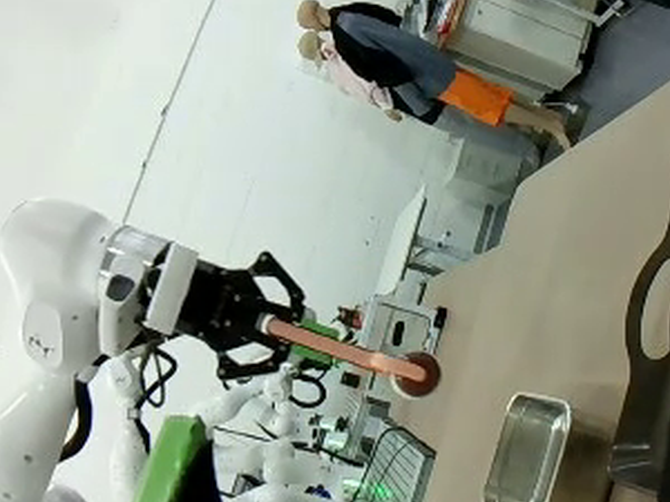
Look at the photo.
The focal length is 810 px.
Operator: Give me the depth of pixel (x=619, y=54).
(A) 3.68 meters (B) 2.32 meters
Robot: A
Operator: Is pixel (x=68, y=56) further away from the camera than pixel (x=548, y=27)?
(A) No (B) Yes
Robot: B
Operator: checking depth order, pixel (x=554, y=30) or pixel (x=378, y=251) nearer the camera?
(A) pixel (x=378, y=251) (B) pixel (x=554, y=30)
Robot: B
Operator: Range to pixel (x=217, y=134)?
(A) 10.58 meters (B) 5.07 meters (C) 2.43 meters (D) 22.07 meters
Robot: B
